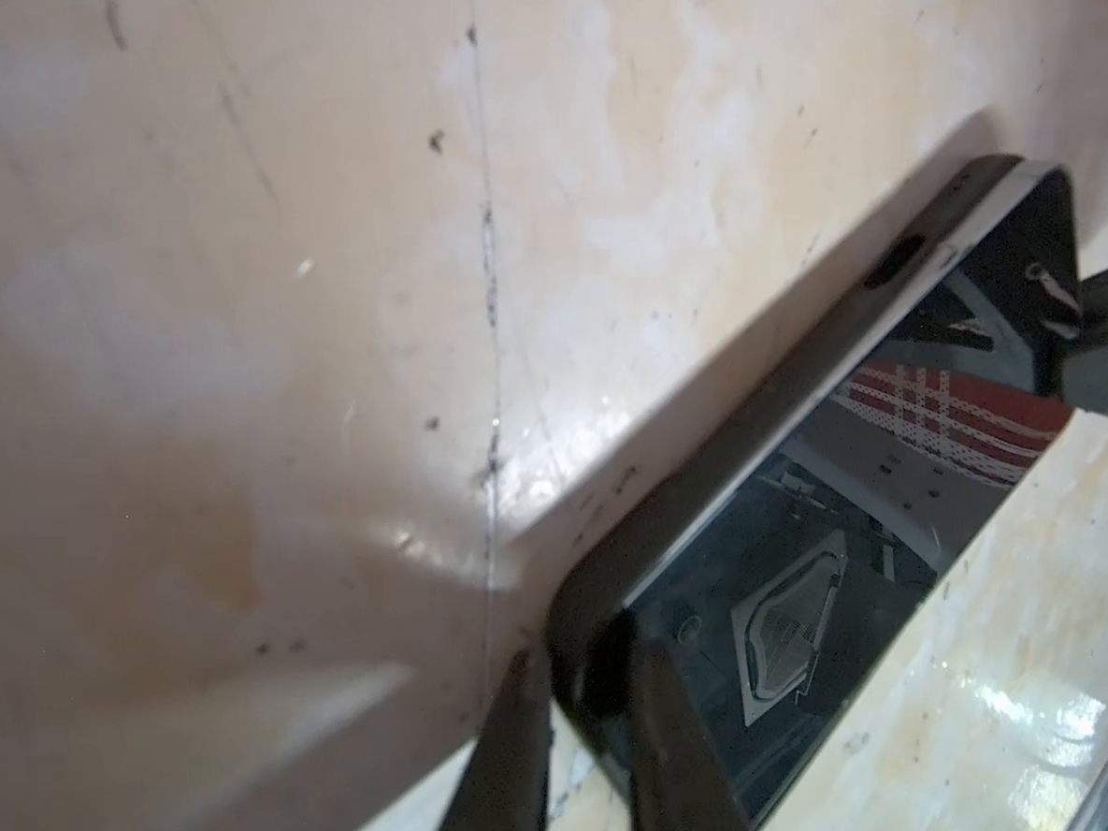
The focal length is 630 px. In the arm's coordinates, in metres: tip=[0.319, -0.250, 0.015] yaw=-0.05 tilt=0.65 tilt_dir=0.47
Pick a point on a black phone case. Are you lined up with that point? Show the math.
Black phone case: at (747, 438)
Where the gripper would land if lowered straight down: (582, 685)
Error right in the image ≈ 0.035 m
Error up in the image ≈ 0.029 m
Image right, in the arm's axes = (cos(yaw), sin(yaw)) = (cos(-0.05), sin(-0.05)) = (0.999, -0.050)
Image up, in the arm's axes = (-sin(yaw), cos(yaw)) = (0.050, 0.999)
Move = error right · image right + error up · image up = 0.035 · (0.999, -0.050) + 0.029 · (0.050, 0.999) = (0.036, 0.027) m
New position = tip + move = (0.319, -0.250) + (0.036, 0.027) = (0.355, -0.223) m
Distance to move = √(0.036² + 0.027²) = 0.045 m
Lined up (within 0.02 m)? 0.045 ≥ 0.02, so no
